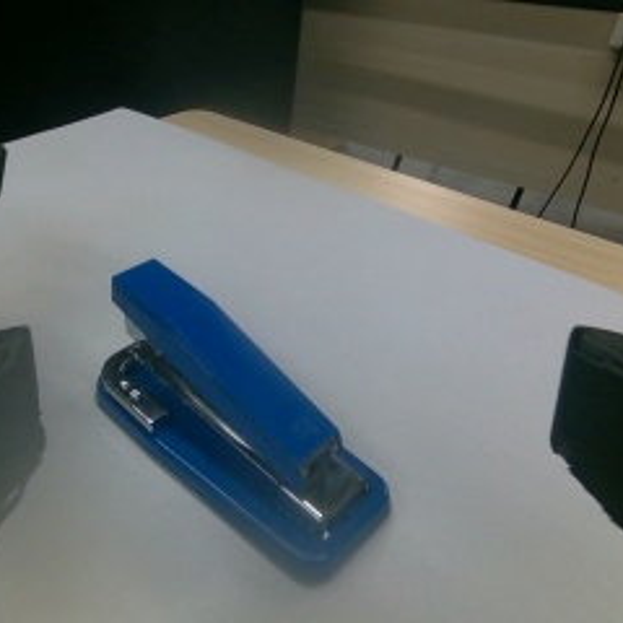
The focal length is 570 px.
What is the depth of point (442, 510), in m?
0.212
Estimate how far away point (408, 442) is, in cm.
23.8
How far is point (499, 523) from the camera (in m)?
0.207
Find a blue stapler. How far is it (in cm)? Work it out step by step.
Position in the image: (203, 401)
Edges: (140, 339), (351, 550)
Apparent size = √((351 − 140)² + (550 − 339)²) = 298 px
Physical size ≈ 12.1 cm
Distance = focal length × physical size ÷ apparent size = 570 × 12.1 ÷ 298 = 23.1 cm
